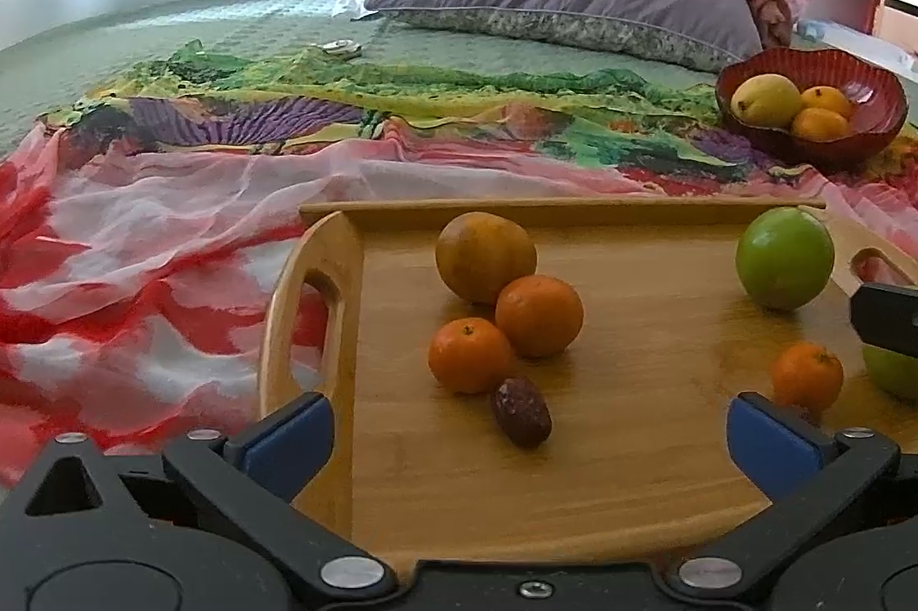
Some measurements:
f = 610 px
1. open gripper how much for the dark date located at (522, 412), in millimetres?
20mm.
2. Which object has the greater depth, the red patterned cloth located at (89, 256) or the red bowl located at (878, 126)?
The red bowl.
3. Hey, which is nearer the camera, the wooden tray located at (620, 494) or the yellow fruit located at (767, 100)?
The wooden tray.
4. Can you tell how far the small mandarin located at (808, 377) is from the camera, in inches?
9.9in.
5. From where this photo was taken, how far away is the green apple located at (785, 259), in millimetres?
307mm.
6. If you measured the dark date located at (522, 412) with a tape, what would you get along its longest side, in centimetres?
3.0cm.
